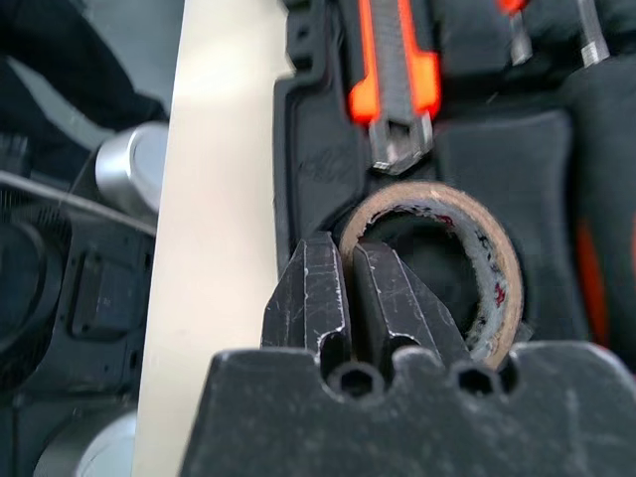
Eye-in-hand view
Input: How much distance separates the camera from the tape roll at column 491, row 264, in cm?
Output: 9.6
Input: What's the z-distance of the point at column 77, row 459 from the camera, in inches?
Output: 9.4
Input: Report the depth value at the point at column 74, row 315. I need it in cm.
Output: 24.4
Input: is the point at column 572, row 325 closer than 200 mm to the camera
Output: Yes
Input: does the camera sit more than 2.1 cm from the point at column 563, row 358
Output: Yes
